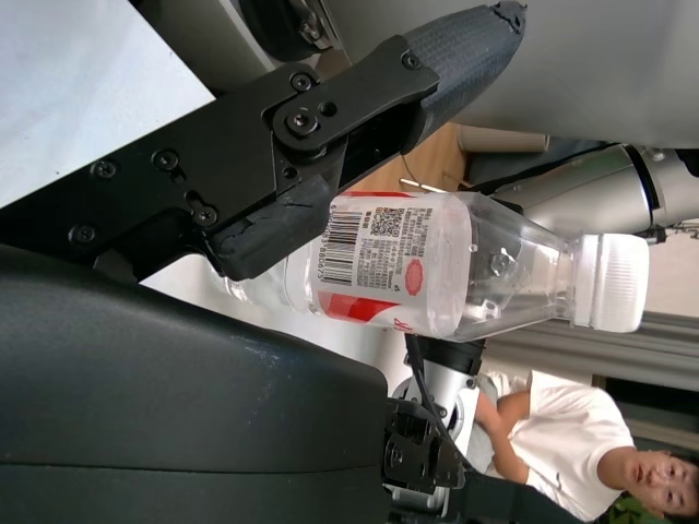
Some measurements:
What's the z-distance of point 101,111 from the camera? 15.8 cm
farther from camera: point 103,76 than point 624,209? No
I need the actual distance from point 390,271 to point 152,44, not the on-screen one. 13.5 cm
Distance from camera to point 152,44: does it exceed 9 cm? Yes
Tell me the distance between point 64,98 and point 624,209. 33.9 cm
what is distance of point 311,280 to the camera 16.9 cm
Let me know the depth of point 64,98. 14.7 cm
